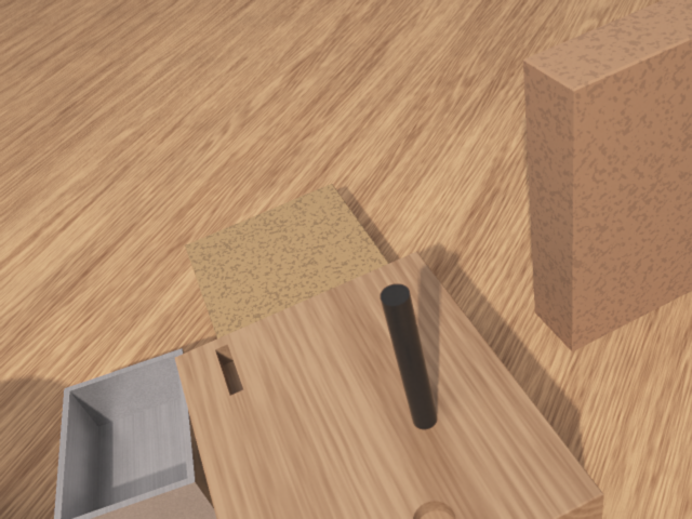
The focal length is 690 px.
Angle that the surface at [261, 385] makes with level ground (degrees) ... 0°
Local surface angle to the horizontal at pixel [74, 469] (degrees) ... 90°
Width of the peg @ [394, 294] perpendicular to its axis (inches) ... 0.4 inches
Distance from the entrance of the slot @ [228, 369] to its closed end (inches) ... 0.4 inches
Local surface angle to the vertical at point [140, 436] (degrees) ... 90°
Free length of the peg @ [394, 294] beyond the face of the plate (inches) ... 2.6 inches
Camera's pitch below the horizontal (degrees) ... 42°
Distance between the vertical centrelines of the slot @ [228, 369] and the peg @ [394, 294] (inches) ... 3.4 inches
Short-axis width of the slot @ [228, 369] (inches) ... 0.2 inches
